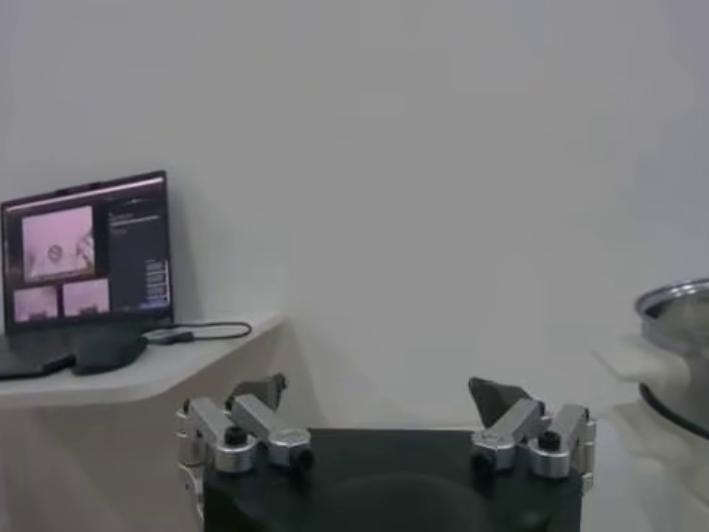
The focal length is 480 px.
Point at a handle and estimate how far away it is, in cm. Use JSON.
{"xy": [637, 363], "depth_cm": 34.9}
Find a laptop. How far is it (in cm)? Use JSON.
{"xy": [87, 276], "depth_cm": 80.8}
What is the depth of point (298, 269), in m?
0.77
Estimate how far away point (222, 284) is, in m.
0.80
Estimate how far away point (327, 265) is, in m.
0.76
